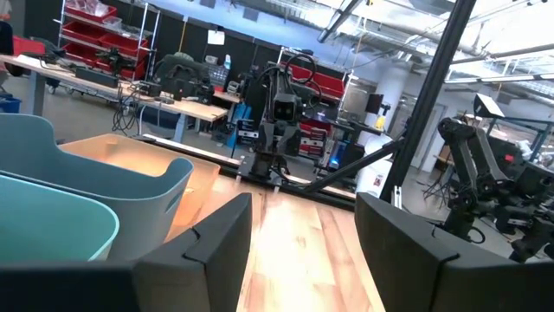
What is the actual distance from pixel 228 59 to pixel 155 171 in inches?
133.66

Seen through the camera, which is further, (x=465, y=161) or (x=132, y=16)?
(x=132, y=16)

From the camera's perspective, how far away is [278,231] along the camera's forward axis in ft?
1.786

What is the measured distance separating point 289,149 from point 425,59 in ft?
16.109

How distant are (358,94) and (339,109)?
0.399 meters

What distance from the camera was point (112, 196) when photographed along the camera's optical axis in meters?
0.436

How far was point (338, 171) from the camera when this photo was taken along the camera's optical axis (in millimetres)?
757

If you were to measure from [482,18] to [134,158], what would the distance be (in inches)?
183.14

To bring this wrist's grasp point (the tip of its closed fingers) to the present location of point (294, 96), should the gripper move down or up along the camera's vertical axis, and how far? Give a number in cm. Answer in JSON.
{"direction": "up", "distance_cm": 14.0}

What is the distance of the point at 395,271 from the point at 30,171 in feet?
1.768

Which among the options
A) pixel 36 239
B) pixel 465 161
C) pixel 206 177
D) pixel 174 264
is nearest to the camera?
pixel 174 264

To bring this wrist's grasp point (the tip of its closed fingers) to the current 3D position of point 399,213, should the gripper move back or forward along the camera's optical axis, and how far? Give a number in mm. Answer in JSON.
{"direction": "back", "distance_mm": 25}

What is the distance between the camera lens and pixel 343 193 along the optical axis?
0.846 metres

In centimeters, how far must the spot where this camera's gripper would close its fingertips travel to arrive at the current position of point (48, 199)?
24.5

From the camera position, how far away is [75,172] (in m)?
0.429

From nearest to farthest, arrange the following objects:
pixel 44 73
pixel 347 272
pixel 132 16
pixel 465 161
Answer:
1. pixel 347 272
2. pixel 465 161
3. pixel 44 73
4. pixel 132 16

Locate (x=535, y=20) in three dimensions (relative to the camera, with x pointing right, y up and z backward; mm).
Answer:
(3194, 1727, -3472)

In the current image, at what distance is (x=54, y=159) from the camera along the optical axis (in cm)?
42.6

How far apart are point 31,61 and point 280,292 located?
2.699 meters

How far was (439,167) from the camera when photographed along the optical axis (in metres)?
4.565

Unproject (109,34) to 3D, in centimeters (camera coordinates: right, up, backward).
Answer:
(-205.1, 150.5, -335.3)

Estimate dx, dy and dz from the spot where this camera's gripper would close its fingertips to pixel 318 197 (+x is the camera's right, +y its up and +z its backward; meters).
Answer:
(0.098, -0.085, -0.659)

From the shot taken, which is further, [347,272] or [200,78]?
[200,78]

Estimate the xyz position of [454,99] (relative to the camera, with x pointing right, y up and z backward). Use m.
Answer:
(2.908, 0.988, -4.604)

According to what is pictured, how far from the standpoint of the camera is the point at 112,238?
20.4cm

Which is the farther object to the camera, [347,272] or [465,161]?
[465,161]

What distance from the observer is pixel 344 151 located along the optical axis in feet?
12.052
